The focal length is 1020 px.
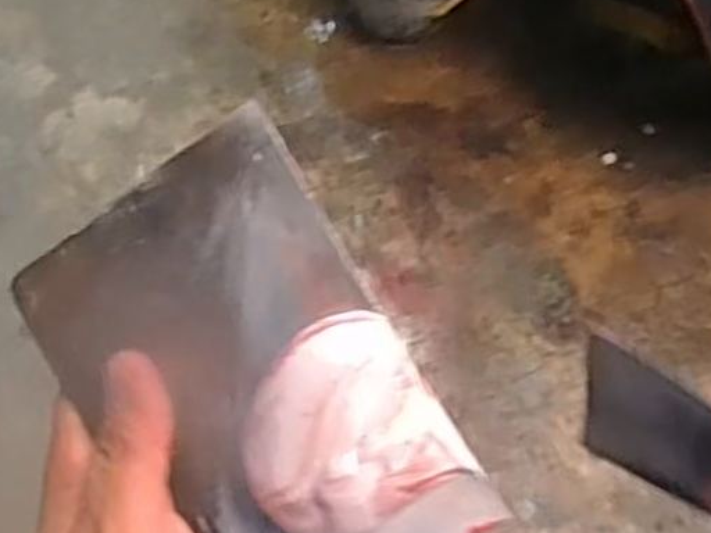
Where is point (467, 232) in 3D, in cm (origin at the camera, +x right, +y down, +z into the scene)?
(17.6, -5.5, 171.8)

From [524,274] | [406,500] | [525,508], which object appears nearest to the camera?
[406,500]

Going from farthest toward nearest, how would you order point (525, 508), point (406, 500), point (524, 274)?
1. point (524, 274)
2. point (525, 508)
3. point (406, 500)

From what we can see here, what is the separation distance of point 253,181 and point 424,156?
1.483 m

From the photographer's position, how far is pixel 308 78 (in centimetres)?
180.9

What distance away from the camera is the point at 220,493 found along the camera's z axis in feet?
1.018

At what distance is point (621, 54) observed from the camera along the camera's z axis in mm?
1766

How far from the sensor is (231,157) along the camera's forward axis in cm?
30.5

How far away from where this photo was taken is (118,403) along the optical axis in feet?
0.977

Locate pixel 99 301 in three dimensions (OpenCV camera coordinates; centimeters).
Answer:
(-8.0, 1.1, 31.0)

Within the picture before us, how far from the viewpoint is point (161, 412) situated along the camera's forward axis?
0.300 metres

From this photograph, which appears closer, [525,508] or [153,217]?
[153,217]

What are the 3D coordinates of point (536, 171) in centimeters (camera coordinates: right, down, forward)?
(29.1, -15.6, 176.0)

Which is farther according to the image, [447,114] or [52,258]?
[447,114]

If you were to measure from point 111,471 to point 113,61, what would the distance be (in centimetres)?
160.5

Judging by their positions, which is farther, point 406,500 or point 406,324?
point 406,324

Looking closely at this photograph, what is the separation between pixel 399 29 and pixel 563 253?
46.9 cm

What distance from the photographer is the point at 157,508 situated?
0.290 metres

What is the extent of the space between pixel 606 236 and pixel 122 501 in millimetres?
1521

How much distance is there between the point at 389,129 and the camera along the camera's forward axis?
179.2 centimetres

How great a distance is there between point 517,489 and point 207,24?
3.138ft

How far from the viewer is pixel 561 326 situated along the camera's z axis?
65.82 inches

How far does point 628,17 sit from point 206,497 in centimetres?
160.1
